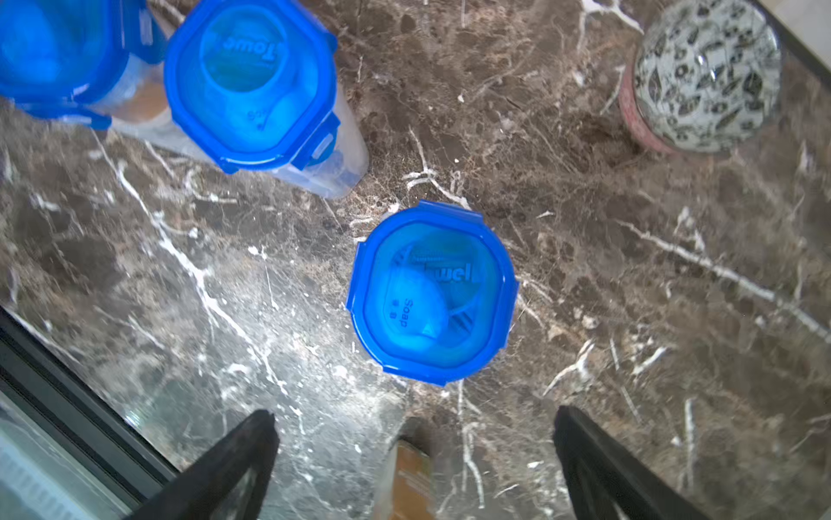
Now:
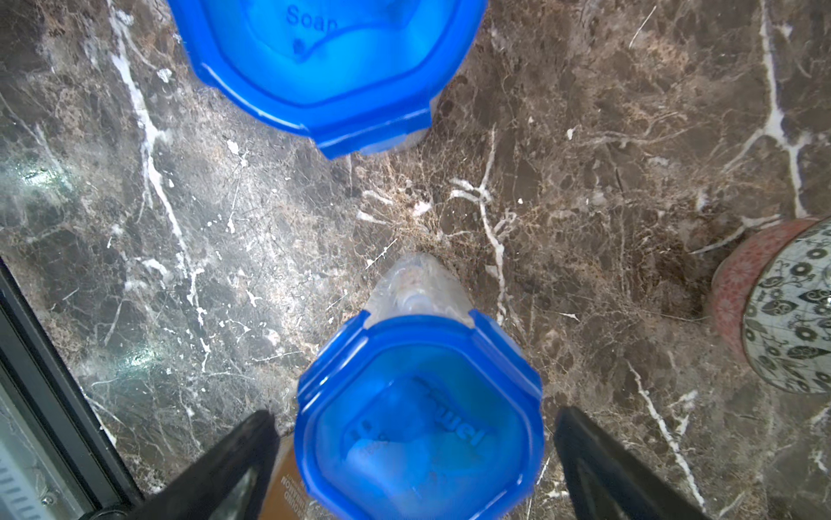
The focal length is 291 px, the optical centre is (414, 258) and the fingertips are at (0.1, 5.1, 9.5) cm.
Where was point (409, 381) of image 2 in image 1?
[408, 263]
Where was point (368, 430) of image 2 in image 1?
[397, 305]
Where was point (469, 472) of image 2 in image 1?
[475, 298]
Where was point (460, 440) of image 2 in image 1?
[459, 282]
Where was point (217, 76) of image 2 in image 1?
[229, 159]
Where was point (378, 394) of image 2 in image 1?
[390, 277]
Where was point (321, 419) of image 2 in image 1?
[365, 312]
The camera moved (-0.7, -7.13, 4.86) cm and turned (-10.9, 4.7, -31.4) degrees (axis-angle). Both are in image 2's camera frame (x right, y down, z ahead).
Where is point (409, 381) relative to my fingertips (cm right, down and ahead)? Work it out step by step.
Same point in image 1: (408, 263)
Lens distortion: small
Corrected for the turn = (408, 263) rotated by (10.9, -4.7, 31.4) degrees = (398, 199)
Shift in y = 199 - 381 = -182 px
Pixels from centre = 199 - 258 = -59 px
Depth = (focal length · move down - pixels from centre · move ahead) / shift = (291 · (-7.13) - (-59) · 4.86) / (-182) = (-2074.83 - (-286.74)) / (-182) = -1788.09 / (-182) = 9.8 cm
Right of the camera ≈ -0.2 cm
Down from the camera ≈ 3.9 cm
From the fingertips = (right, down, depth) - fingertips = (-0.2, 3.9, 9.8) - (0.1, 5.1, 9.5) = (-0.3, -1.2, 0.3) cm
Between the fingers? maybe
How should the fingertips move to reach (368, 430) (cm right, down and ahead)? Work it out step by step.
Same point in image 1: (397, 305)
Lens distortion: small
Corrected for the turn = (397, 305) rotated by (10.9, -4.7, 31.4) degrees = (367, 230)
Shift in y = 230 - 430 = -200 px
Pixels from centre = 230 - 258 = -28 px
Depth = (focal length · move down - pixels from centre · move ahead) / shift = (291 · (-7.13) - (-28) · 4.86) / (-200) = (-2074.83 - (-136.08)) / (-200) = -1938.75 / (-200) = 9.7 cm
Right of the camera ≈ -1.5 cm
Down from the camera ≈ 5.3 cm
From the fingertips = (right, down, depth) - fingertips = (-1.5, 5.3, 9.7) - (0.1, 5.1, 9.5) = (-1.6, 0.2, 0.2) cm
Between the fingers? yes
